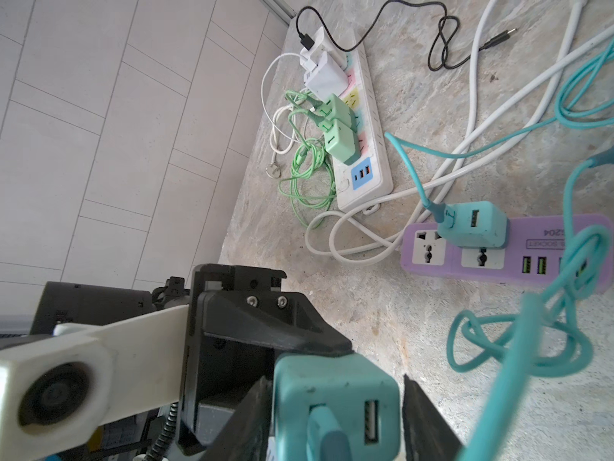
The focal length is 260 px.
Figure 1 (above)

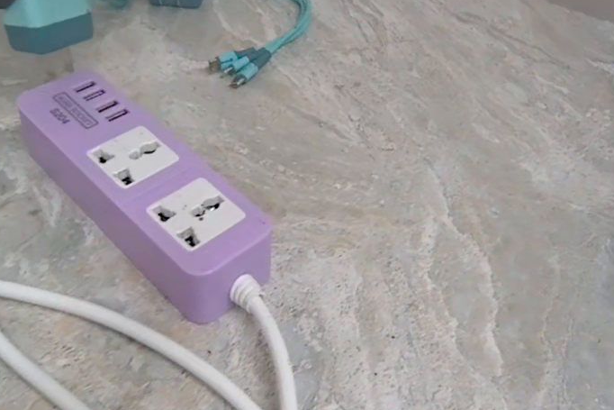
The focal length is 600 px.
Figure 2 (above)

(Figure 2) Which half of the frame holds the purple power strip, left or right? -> left
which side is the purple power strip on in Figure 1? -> right
